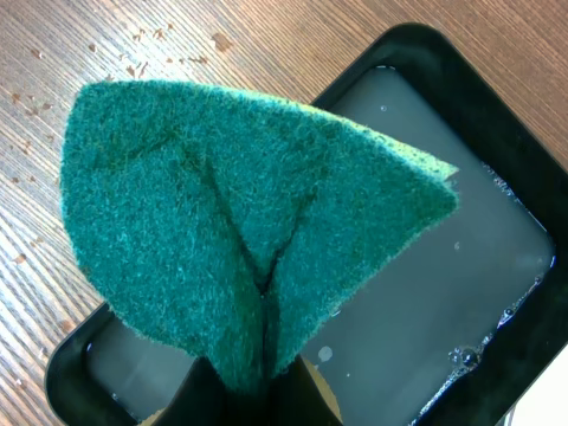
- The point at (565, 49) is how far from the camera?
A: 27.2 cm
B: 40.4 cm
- A
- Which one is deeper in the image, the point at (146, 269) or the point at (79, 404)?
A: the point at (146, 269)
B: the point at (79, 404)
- B
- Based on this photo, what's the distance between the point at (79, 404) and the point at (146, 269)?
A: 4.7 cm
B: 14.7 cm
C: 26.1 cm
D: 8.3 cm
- B
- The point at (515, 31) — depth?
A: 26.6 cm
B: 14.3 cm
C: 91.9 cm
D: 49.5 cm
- A
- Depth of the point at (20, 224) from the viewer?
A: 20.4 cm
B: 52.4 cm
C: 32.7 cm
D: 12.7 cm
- A
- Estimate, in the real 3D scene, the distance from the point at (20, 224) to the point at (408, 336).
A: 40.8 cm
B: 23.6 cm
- B
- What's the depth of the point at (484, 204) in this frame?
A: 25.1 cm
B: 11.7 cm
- A
